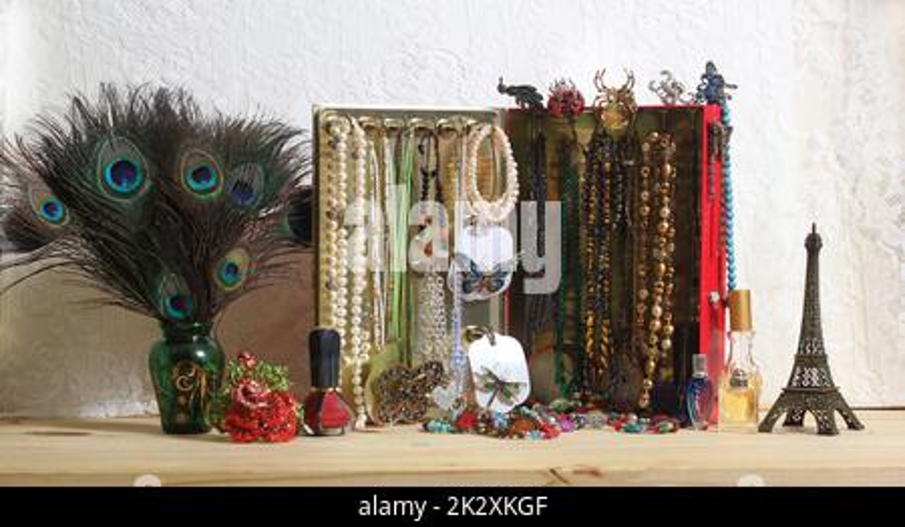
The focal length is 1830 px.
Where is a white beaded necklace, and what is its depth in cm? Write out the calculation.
Location: (358, 272)
Edge pixels: (358, 127), (358, 425)
Size in the image = 425 - 127 = 298 px
Actual size ≈ 21.6 cm
Distance = focal length * actual size / size in the image = 1830 * 21.6 / 298 = 132.6 cm
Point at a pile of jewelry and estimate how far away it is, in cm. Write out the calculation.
Location: (548, 421)
Edge pixels: (425, 423), (676, 421)
Size in the image = sqrt((676 - 425)^2 + (423 - 421)^2) = 251 px
Actual size ≈ 17.9 cm
Distance = focal length * actual size / size in the image = 1830 * 17.9 / 251 = 130.5 cm
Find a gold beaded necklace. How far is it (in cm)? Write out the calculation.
Location: (656, 256)
Edge pixels: (646, 407), (660, 133)
Size in the image = sqrt((660 - 646)^2 + (407 - 133)^2) = 274 px
Actual size ≈ 20.0 cm
Distance = focal length * actual size / size in the image = 1830 * 20.0 / 274 = 133.6 cm
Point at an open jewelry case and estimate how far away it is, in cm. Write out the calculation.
Location: (580, 242)
Edge pixels: (318, 238), (720, 266)
Size in the image = sqrt((720 - 318)^2 + (266 - 238)^2) = 403 px
Actual size ≈ 29.7 cm
Distance = focal length * actual size / size in the image = 1830 * 29.7 / 403 = 134.9 cm
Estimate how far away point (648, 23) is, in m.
1.493
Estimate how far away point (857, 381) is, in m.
1.499
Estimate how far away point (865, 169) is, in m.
1.494
